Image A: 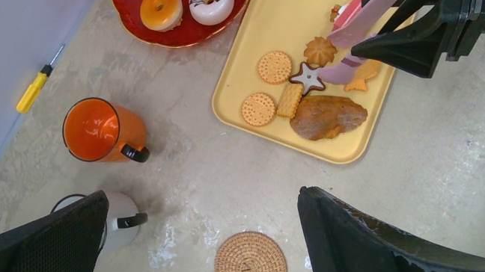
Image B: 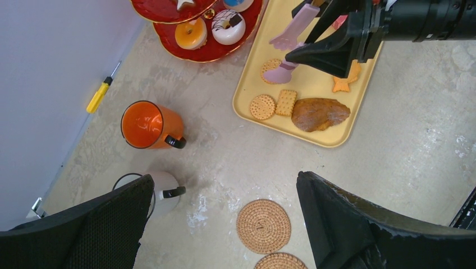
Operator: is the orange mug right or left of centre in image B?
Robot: Left
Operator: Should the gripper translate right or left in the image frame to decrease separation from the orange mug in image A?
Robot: Left
